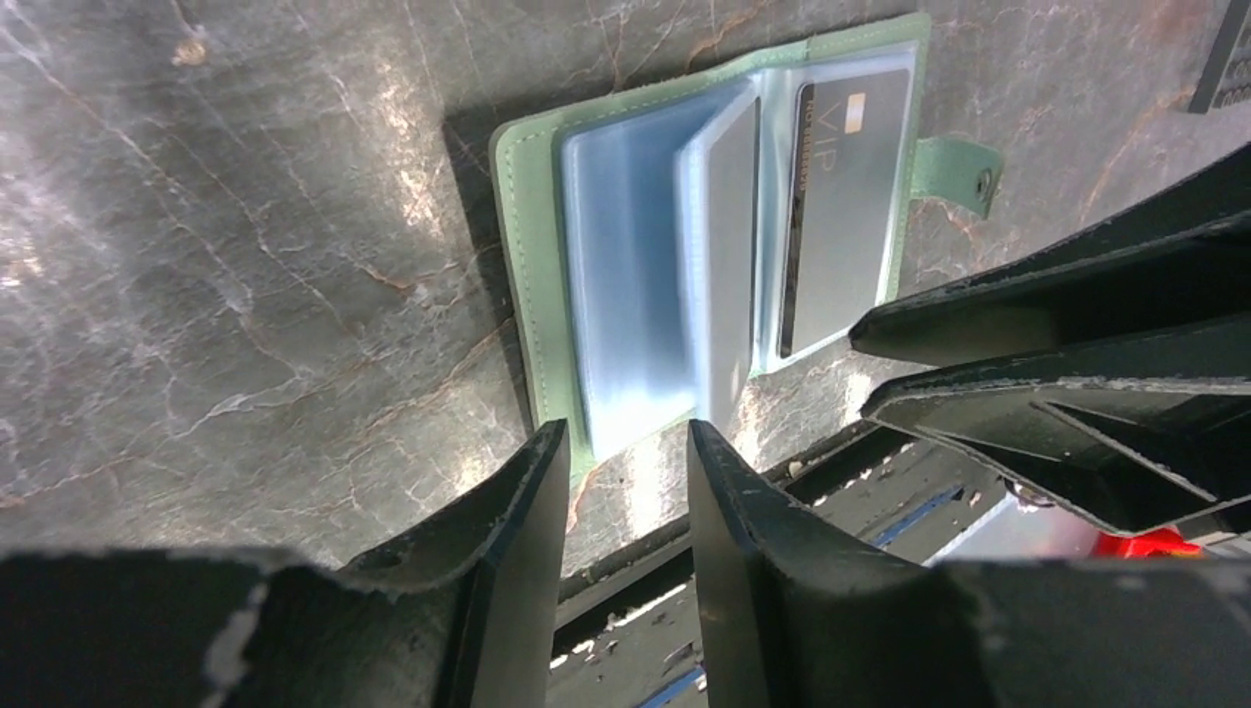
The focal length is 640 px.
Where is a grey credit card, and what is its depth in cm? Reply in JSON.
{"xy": [853, 109], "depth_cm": 18.6}
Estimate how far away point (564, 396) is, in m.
0.176
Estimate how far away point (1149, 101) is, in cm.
33.6
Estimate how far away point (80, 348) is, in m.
0.109
